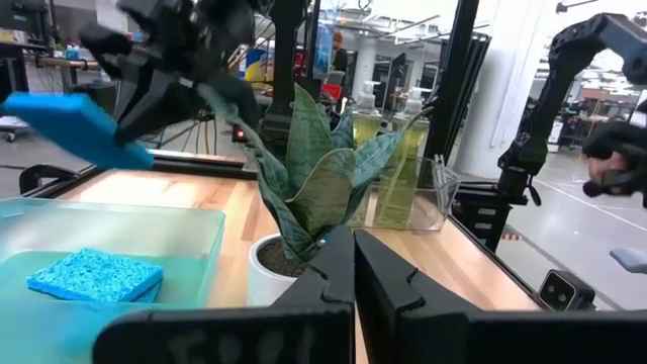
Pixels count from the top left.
* **the surface at (21,39) distance from lens:** 297 cm
* **the tray seen at (193,228) distance from viewpoint:** 39 cm
* **shallower of the surface at (52,160) and the surface at (93,183):** the surface at (93,183)
* **depth of the surface at (485,198):** 72 cm
* **nearest pick (the surface at (26,166), the surface at (490,95)):** the surface at (26,166)
* **the surface at (256,233) depth (from camera):** 43 cm
* **3D dist the surface at (485,198) to the tray seen at (193,228):** 61 cm
